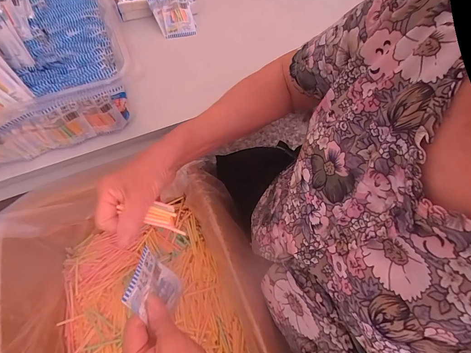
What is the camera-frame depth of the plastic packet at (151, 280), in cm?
31.7
